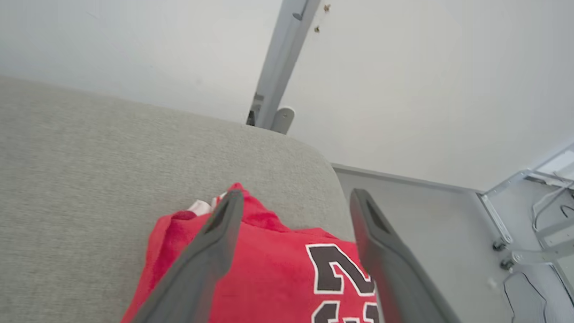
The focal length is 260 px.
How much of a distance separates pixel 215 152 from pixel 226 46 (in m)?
0.198

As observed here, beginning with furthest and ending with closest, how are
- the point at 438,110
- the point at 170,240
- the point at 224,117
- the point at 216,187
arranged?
1. the point at 438,110
2. the point at 224,117
3. the point at 216,187
4. the point at 170,240

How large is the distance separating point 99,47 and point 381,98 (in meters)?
0.610

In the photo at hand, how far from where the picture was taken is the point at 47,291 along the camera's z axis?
0.200 metres

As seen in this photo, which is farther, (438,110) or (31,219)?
(438,110)

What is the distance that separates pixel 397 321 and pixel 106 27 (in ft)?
1.628

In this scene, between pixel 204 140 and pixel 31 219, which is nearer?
pixel 31 219

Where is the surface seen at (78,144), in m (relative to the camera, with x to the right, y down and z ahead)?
(-0.232, -0.019, 0.292)

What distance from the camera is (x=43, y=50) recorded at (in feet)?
1.271

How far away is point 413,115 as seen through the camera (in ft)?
2.467

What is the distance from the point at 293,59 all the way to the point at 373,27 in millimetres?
175

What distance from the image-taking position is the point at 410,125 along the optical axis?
2.567 ft

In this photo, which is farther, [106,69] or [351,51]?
[351,51]

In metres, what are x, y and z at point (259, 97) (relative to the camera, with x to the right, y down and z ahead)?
(-0.064, -0.147, 0.608)

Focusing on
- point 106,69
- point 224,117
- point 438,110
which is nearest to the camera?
point 106,69

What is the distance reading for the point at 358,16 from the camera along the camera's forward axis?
0.503m

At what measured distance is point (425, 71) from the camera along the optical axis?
2.106 ft

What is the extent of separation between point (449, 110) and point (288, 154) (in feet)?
1.996

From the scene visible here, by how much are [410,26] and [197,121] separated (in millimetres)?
479

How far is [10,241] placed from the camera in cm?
20.9

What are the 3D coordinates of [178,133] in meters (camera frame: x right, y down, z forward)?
(-0.146, -0.038, 0.359)

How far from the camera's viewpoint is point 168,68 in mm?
450

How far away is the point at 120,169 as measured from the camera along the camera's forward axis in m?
0.290
